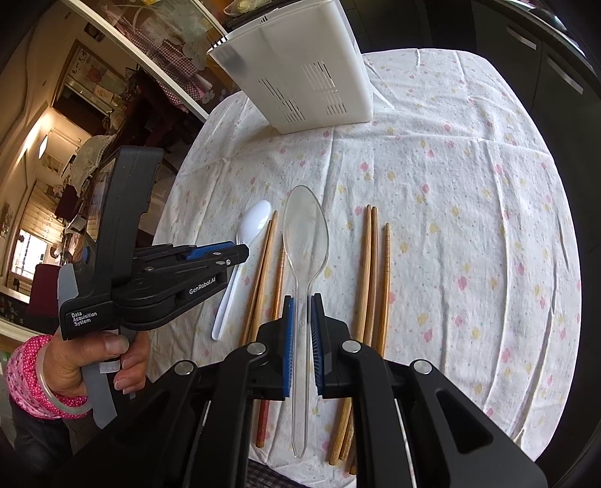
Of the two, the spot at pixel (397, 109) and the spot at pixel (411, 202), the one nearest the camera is the spot at pixel (411, 202).
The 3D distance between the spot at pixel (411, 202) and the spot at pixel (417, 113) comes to 13 centimetres.
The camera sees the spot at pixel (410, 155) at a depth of 20 centimetres.
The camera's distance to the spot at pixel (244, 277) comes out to 24 centimetres.
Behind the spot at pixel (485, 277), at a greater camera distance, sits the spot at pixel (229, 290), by 10 centimetres.
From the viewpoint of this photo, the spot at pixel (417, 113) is 21 centimetres away.
